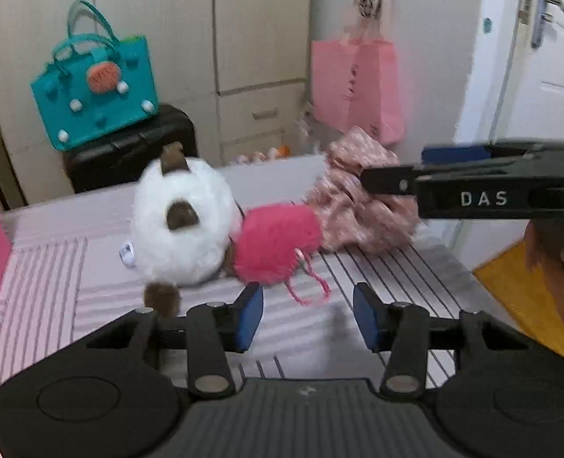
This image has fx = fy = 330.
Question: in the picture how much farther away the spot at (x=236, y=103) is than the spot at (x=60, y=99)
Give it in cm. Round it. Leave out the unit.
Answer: 45

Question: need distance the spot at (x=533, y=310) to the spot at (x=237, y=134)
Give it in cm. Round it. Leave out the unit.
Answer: 127

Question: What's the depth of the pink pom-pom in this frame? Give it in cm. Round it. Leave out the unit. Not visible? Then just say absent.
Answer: 20

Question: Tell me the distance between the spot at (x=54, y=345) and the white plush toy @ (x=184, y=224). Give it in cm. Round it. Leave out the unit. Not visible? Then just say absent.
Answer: 12

